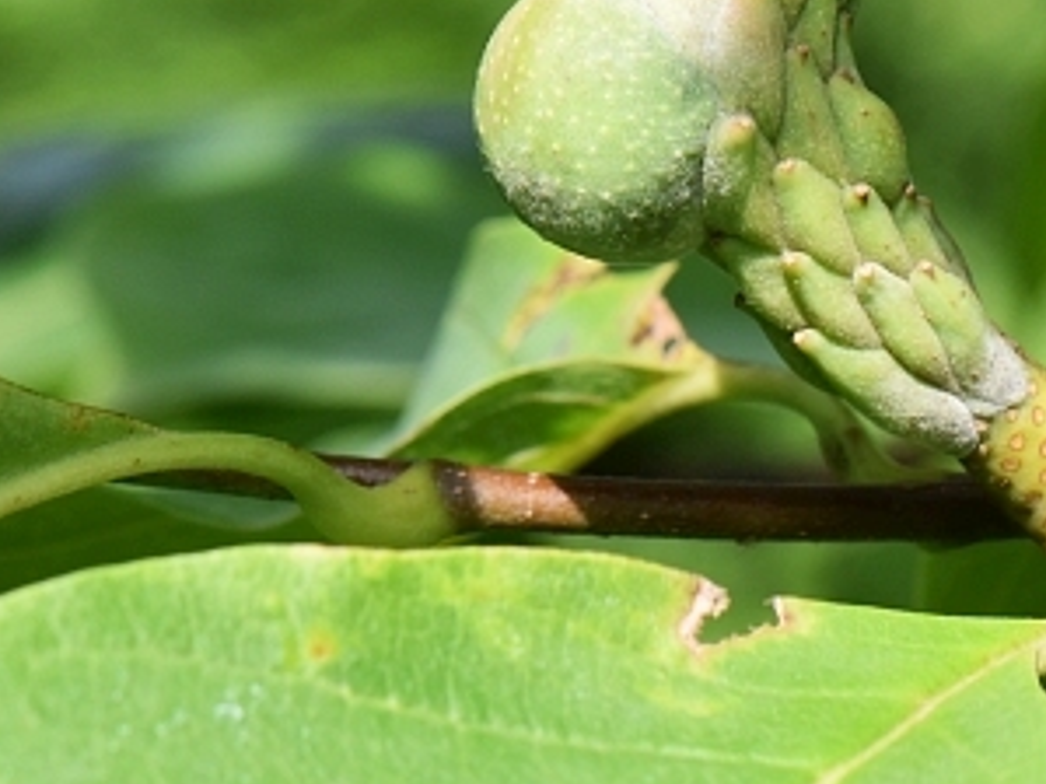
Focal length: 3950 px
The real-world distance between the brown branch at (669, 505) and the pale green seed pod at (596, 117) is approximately 2 cm.
